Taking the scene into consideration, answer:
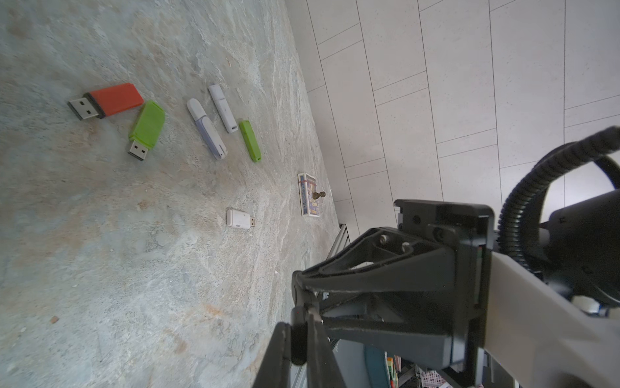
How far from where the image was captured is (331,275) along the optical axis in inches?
5.12

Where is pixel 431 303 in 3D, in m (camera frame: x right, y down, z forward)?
(0.072, 0.062, 0.132)

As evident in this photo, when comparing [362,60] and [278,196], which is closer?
[278,196]

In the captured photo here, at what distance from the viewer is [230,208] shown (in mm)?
262

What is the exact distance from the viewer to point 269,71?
1.401ft

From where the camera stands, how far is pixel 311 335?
79 mm

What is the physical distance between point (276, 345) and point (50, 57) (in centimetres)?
21.8

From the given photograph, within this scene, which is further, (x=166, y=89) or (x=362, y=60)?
(x=362, y=60)

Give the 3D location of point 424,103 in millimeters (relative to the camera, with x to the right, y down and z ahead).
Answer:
(292, -216, 589)

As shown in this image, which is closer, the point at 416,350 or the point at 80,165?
the point at 416,350

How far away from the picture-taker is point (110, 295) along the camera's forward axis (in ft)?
0.476

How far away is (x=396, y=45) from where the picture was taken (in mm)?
573

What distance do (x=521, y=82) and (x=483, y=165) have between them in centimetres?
18.1

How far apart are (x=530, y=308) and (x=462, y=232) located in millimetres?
40

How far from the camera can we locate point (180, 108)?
22.9 cm

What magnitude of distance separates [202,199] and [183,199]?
2.4cm

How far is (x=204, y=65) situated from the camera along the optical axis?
0.272 meters

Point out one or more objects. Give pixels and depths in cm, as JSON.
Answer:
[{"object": "small black cover", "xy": [298, 340], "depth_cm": 8.2}]
